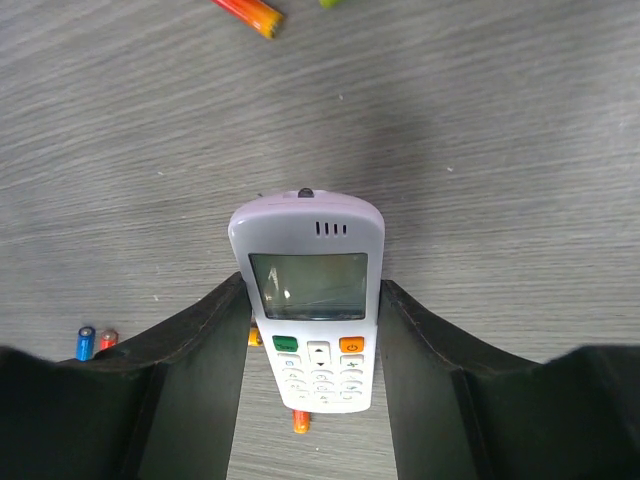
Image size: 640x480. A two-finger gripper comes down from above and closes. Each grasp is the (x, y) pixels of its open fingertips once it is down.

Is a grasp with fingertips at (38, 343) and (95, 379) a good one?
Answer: No

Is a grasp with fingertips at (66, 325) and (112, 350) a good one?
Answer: Yes

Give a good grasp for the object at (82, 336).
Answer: [[72, 327], [106, 348]]

